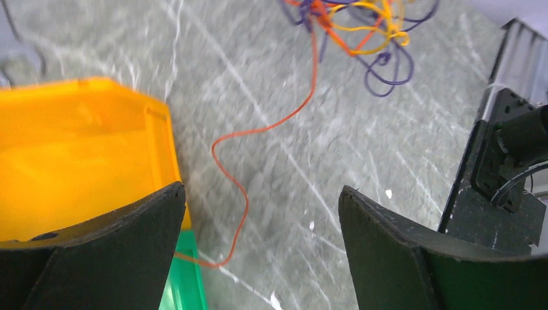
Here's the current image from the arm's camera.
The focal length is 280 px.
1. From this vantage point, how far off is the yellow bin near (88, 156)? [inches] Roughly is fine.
10
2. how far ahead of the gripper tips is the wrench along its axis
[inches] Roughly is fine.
7
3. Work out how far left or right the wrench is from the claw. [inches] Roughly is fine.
left by 10
